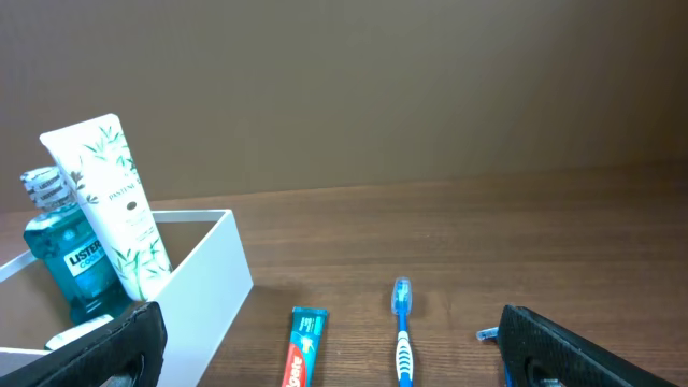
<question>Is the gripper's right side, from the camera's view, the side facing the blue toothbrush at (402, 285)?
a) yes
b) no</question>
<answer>a)</answer>
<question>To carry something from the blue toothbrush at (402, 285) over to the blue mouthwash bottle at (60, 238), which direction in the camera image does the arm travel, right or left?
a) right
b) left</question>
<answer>b)</answer>
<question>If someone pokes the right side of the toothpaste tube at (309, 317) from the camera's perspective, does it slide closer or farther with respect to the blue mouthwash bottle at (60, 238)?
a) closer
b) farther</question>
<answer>a)</answer>
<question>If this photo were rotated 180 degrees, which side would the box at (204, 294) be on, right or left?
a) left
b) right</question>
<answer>b)</answer>
